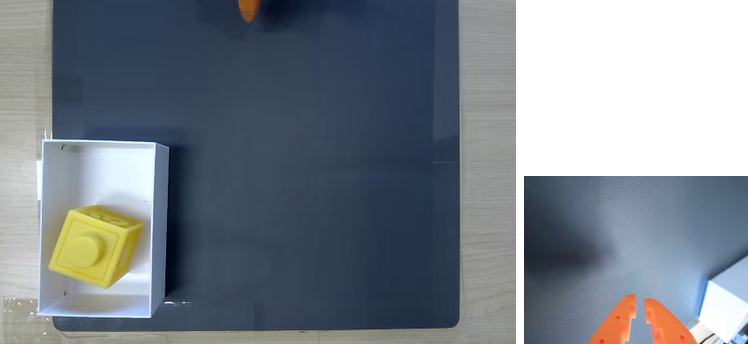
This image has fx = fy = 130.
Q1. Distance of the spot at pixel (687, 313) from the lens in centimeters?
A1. The spot at pixel (687, 313) sits about 33.5 cm away.

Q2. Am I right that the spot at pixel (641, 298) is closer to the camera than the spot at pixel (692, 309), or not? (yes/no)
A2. Yes.

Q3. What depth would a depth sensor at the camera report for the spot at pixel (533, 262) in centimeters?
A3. 12.1 cm from the camera.

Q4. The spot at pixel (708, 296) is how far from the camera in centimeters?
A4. About 31.9 cm from the camera.

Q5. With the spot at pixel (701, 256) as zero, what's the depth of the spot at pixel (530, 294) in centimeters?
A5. That's about -11.3 cm.

